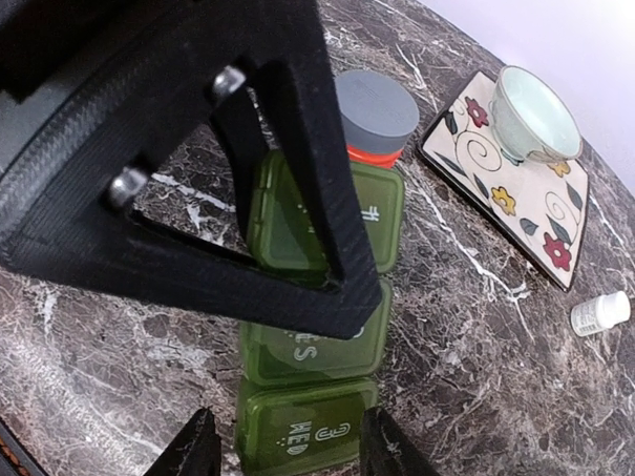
Query: Checking alignment with the flowered tile @ (533, 200): does the arm go left or right?
Result: right
Query: The bottle @ (596, 315) — how far ahead of the fingertips along the approach axis, in centimeters? Number only.
Result: 13.2
Query: How far must you still advance to be level with the flowered tile @ (533, 200), in centimeters? Number only.
Result: 24.3
